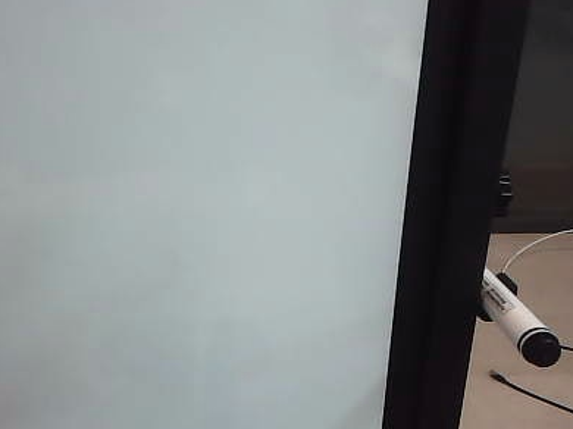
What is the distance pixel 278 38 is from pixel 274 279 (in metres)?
0.110

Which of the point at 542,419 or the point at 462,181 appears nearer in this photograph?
the point at 462,181

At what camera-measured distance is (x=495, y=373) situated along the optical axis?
1.702m

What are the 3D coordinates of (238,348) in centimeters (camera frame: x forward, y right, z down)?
(32.9, -2.4, 6.7)

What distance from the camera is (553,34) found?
7.493 ft

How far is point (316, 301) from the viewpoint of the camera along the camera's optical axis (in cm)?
32.3

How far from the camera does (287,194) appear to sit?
0.303 m

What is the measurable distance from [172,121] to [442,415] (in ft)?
0.649

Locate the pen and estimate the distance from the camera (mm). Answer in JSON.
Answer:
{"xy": [517, 319], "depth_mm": 287}

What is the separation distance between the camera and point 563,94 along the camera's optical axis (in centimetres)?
235.9

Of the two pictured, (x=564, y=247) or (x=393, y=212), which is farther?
(x=564, y=247)

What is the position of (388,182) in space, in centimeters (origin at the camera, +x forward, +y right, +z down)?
(30.4, 4.6, -1.4)

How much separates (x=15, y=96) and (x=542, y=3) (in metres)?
2.270

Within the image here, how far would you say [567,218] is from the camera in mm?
2530

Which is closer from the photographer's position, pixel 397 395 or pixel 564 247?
pixel 397 395

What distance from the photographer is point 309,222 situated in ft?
1.012

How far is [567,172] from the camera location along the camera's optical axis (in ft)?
8.093

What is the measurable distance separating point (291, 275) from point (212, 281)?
3.8 cm
